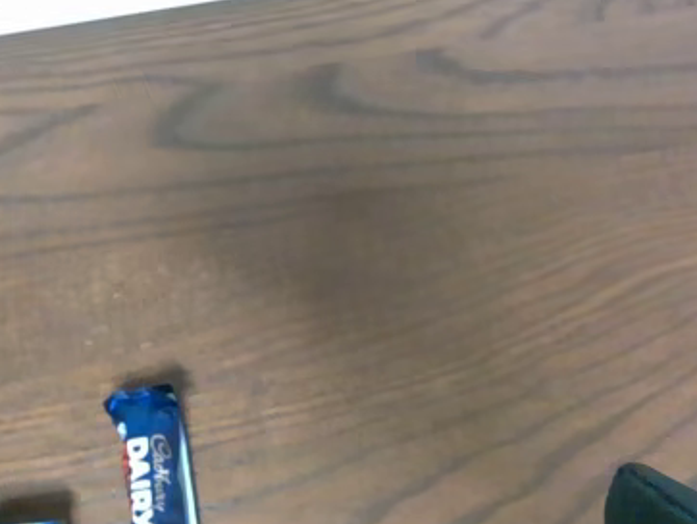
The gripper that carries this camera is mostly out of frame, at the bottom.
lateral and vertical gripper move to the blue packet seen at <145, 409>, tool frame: left by 7 cm, then down by 10 cm
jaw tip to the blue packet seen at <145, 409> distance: 21 cm
